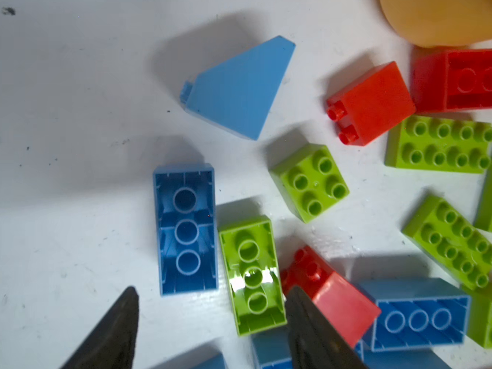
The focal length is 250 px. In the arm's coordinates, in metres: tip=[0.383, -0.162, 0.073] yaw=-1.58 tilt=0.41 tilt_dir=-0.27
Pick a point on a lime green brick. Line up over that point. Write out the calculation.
Lime green brick: pixel (245, 238)
Where the gripper would land: (200, 249)
Gap right in the image ≈ 0.028 m
Gap up in the image ≈ 0.001 m
Image right, in the arm's axes = (cos(yaw), sin(yaw)) = (cos(-1.58), sin(-1.58)) = (-0.009, -1.000)
Image up, in the arm's axes = (-sin(yaw), cos(yaw)) = (1.000, -0.009)
Move = gap right × image right + gap up × image up = 0.028 × (-0.009, -1.000) + 0.001 × (1.000, -0.009) = (0.001, -0.028) m
New position = tip + move = (0.383, -0.162) + (0.001, -0.028) = (0.384, -0.190) m
Distance to move = √(0.001² + (-0.028)²) = 0.028 m
Lined up already (within 0.02 m)? 0.028 ≥ 0.02, so no
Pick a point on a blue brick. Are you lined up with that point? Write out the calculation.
Blue brick: pixel (184, 185)
Where the gripper would land: (200, 249)
Gap right in the image ≈ -0.008 m
Gap up in the image ≈ 0.035 m
Image right, in the arm's axes = (cos(yaw), sin(yaw)) = (cos(-1.58), sin(-1.58)) = (-0.009, -1.000)
Image up, in the arm's axes = (-sin(yaw), cos(yaw)) = (1.000, -0.009)
Move = gap right × image right + gap up × image up = -0.008 × (-0.009, -1.000) + 0.035 × (1.000, -0.009) = (0.035, 0.008) m
New position = tip + move = (0.383, -0.162) + (0.035, 0.008) = (0.418, -0.154) m
Distance to move = √(0.035² + 0.008²) = 0.036 m
Lined up (within 0.02 m)? 0.036 ≥ 0.02, so no
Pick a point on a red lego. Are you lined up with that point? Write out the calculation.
Red lego: pixel (350, 311)
Where the gripper would land: (200, 249)
Gap right in the image ≈ 0.082 m
Gap up in the image ≈ -0.032 m
Image right, in the arm's axes = (cos(yaw), sin(yaw)) = (cos(-1.58), sin(-1.58)) = (-0.009, -1.000)
Image up, in the arm's axes = (-sin(yaw), cos(yaw)) = (1.000, -0.009)
Move = gap right × image right + gap up × image up = 0.082 × (-0.009, -1.000) + (-0.032) × (1.000, -0.009) = (-0.033, -0.082) m
New position = tip + move = (0.383, -0.162) + (-0.033, -0.082) = (0.350, -0.244) m
Distance to move = √((-0.033)² + (-0.082)²) = 0.088 m
Lined up (within 0.02 m)? 0.088 ≥ 0.02, so no
